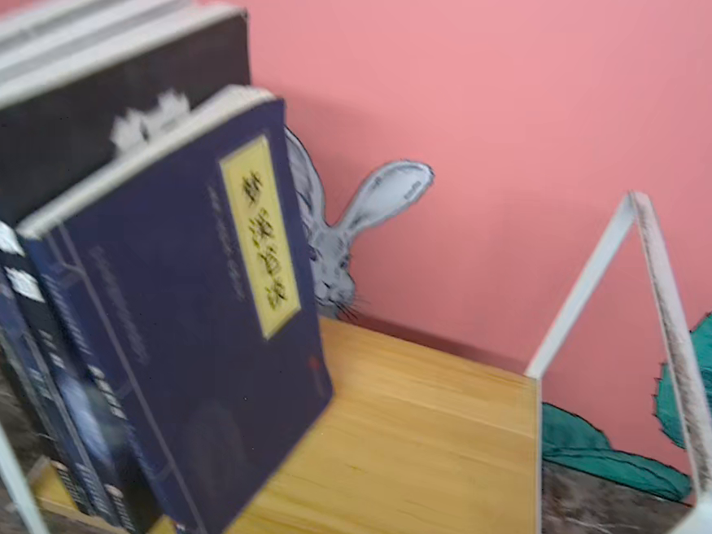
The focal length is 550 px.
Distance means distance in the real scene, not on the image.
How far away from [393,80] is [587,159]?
16.9cm

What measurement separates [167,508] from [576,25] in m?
0.41

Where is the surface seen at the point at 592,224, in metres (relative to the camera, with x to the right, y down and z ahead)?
(0.207, -0.031, 0.492)

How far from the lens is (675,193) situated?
46.1cm

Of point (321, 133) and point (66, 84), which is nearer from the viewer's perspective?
point (66, 84)

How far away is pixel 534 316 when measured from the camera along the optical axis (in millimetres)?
550

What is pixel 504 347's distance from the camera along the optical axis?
0.58 meters

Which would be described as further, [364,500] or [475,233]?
[475,233]

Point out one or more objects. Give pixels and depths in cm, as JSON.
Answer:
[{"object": "shelf", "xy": [421, 443], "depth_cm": 35.4}, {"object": "books", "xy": [84, 103], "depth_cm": 19.5}]

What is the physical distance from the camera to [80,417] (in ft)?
0.76

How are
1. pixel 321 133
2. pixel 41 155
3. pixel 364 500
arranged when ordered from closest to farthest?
1. pixel 41 155
2. pixel 364 500
3. pixel 321 133

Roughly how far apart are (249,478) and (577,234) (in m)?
0.35

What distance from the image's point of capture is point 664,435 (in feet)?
1.89

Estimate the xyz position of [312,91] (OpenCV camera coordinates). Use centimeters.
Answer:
(-3.7, -13.5, 49.7)

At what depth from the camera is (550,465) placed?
2.004 ft

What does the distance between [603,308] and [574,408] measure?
0.412 ft

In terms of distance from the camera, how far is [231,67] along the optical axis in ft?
0.86

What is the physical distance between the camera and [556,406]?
59.8 cm
